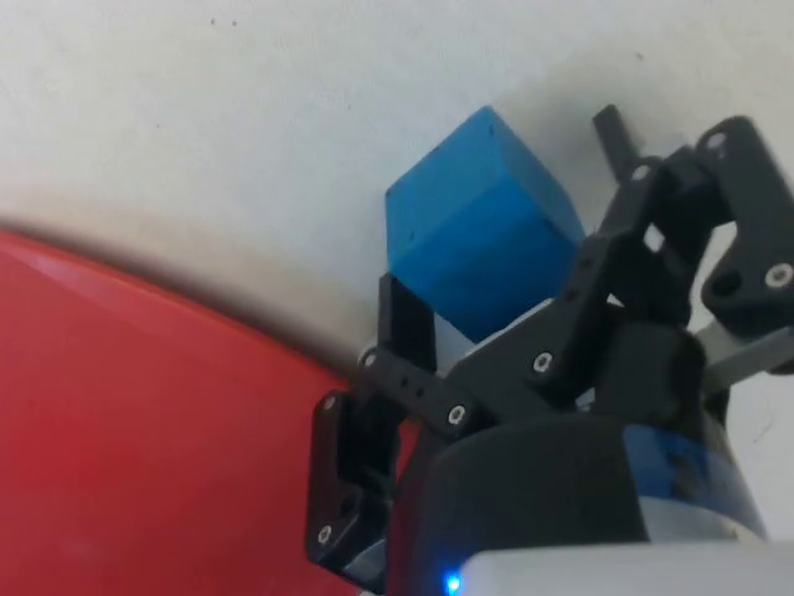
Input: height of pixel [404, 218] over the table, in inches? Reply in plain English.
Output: Its height is 1.1 in.
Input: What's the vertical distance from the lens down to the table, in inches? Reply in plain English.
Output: The camera is at 9.5 in.
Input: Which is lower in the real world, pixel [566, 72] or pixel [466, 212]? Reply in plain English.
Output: Pixel [566, 72] is lower.
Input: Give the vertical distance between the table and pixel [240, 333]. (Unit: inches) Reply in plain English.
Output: Its height is 1.1 in.
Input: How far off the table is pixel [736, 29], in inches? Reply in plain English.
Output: Its height is 0.0 in.
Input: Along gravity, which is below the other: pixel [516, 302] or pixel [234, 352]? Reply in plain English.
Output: Pixel [234, 352] is lower.
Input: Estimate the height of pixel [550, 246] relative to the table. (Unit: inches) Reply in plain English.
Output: It's 2.0 in up.
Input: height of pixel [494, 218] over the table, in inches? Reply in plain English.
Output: Its height is 1.9 in.
